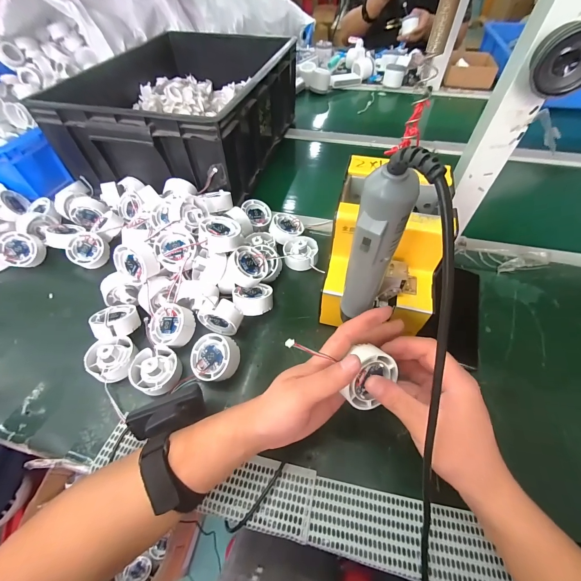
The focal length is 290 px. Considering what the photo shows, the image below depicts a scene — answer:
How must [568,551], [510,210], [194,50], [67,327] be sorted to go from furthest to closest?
1. [510,210]
2. [194,50]
3. [67,327]
4. [568,551]

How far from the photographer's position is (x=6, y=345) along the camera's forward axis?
1.270 feet

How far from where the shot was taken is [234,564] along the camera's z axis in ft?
1.293

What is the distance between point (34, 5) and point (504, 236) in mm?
2114

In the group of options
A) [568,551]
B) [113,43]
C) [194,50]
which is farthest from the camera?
[194,50]

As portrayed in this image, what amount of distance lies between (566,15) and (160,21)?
83.8 centimetres

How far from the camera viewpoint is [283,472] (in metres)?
0.286

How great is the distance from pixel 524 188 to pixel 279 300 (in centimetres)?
169.8

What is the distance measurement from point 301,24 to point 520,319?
1.071m

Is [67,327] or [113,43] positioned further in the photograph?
[113,43]

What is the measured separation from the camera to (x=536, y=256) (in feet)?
1.411

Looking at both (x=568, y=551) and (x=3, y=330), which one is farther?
(x=3, y=330)

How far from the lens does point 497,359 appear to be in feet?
1.180

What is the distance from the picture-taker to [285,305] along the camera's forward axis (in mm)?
403

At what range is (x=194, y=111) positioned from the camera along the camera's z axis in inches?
24.73

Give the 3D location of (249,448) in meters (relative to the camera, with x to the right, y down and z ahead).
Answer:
(-0.035, 0.135, 0.243)

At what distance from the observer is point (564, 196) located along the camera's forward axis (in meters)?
1.312

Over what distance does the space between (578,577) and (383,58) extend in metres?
1.255

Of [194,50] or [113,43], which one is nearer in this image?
[113,43]

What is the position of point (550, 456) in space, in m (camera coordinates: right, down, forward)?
(0.269, 0.171, 0.295)

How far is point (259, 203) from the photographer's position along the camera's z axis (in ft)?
1.662

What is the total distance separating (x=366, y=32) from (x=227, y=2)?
27.70 inches

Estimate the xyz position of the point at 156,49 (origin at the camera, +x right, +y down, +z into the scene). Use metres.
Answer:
(-0.330, -0.591, 0.699)
